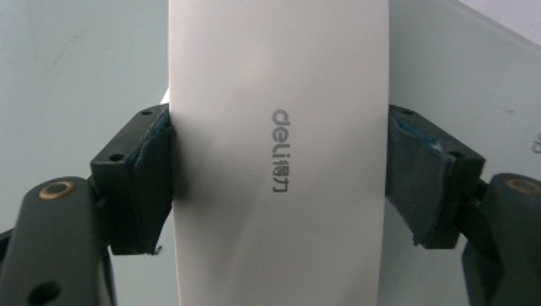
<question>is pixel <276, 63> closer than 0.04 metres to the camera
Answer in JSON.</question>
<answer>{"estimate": false}</answer>
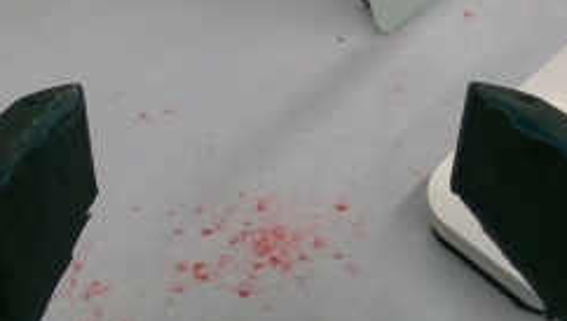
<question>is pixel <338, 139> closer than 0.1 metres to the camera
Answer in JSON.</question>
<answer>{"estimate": false}</answer>
